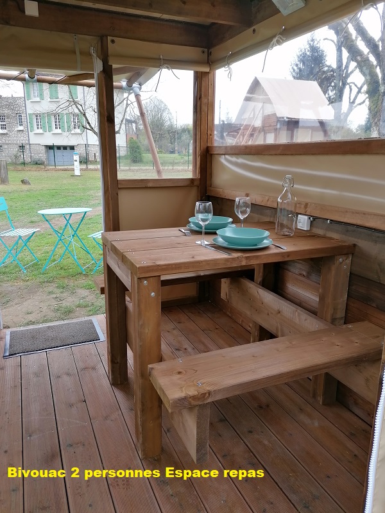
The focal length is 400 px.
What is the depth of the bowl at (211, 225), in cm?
208.9
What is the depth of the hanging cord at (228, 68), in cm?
258.2
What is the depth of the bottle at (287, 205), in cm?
192.8
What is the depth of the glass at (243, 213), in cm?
191.7
